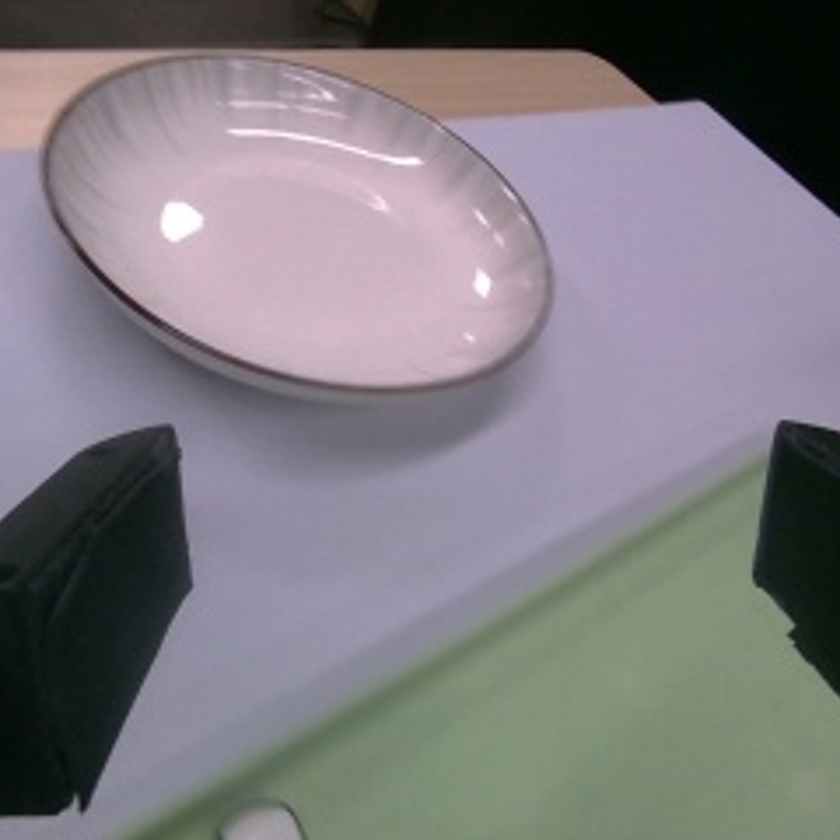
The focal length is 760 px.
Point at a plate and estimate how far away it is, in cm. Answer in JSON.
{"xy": [299, 229], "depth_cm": 30.4}
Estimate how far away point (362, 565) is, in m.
0.221
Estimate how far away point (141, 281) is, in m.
0.254
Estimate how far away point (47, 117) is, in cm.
33.4
